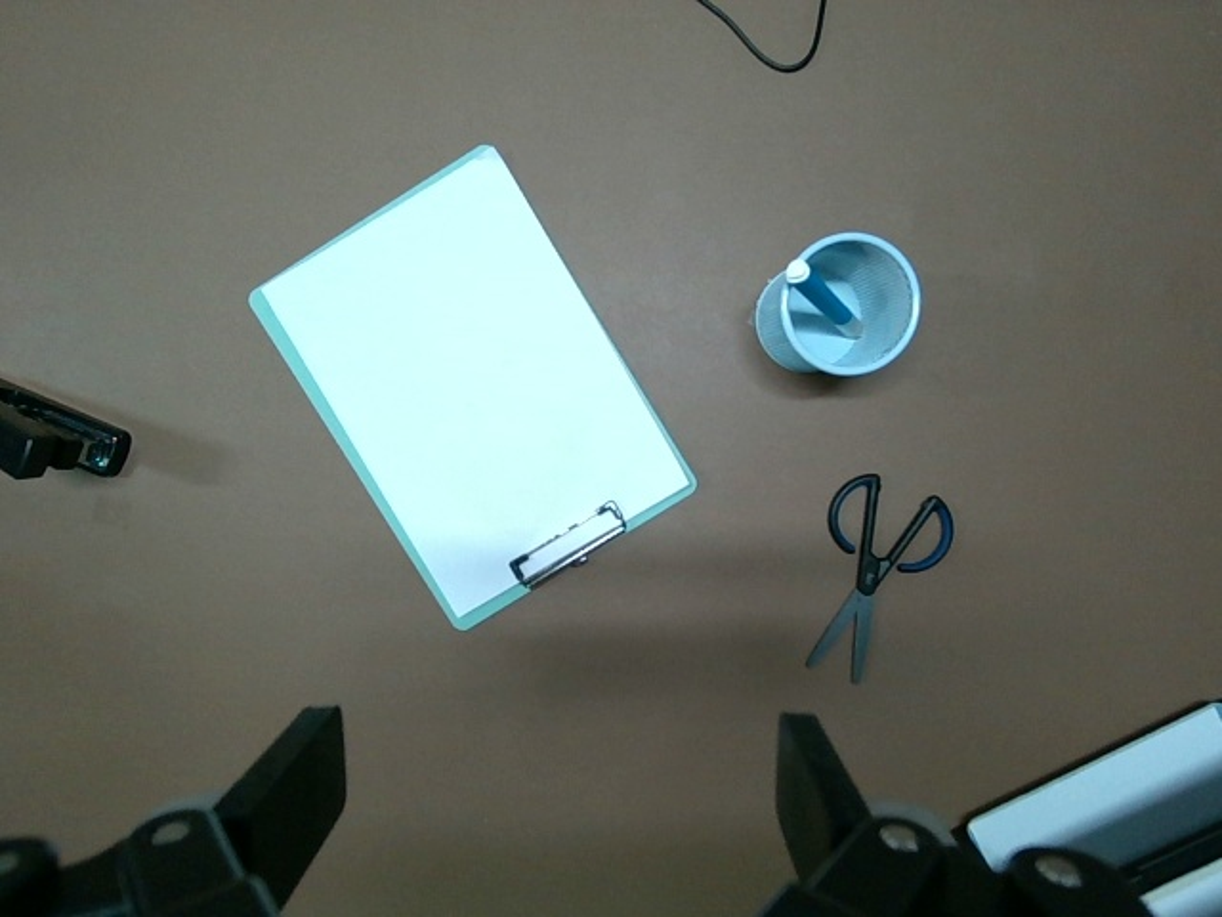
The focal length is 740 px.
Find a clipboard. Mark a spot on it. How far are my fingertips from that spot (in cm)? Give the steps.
Where the fingertips would meet: pixel (567, 731), depth: about 16.4 cm
Clipboard: pixel (470, 373), depth: about 56.7 cm
Ahead = object depth - fingertip depth = 56.7 - 16.4 = 40.3 cm
Right of the fingertips: about -10.0 cm
Down from the fingertips: about -12.7 cm
Total distance = sqrt(ahead^2 + right^2 + down^2) = sqrt(40.3^2 + (-10.0)^2 + (-12.7)^2) = 43.4 cm
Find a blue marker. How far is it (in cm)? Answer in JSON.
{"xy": [825, 298], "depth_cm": 49.7}
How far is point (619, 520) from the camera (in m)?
0.567
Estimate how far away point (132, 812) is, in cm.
59.4
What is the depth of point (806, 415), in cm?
56.8
